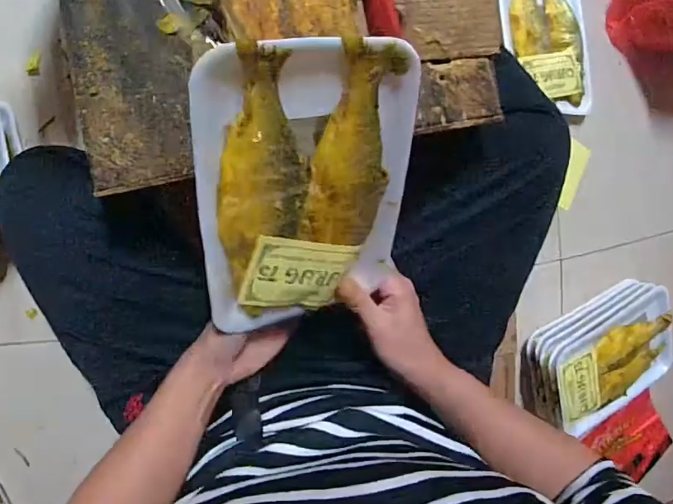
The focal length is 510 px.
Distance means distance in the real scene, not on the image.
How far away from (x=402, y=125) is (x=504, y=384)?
49.7 cm

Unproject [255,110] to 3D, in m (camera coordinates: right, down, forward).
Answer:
(-0.047, -0.085, 0.295)

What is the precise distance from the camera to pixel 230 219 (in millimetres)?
333

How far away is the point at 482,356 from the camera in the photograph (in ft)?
1.810

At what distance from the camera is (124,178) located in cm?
36.7

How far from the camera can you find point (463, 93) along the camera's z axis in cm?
40.6

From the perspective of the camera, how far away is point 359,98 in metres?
0.315

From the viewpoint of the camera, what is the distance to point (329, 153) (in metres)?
0.330

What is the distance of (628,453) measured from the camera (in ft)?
2.465

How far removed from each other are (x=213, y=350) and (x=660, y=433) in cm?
88.8

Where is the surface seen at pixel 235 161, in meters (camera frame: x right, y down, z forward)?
(-0.062, -0.056, 0.308)

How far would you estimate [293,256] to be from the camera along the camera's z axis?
365 millimetres

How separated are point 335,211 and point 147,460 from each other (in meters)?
0.242

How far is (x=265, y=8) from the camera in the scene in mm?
316

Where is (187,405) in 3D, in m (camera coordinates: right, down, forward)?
(-0.115, 0.126, 0.385)
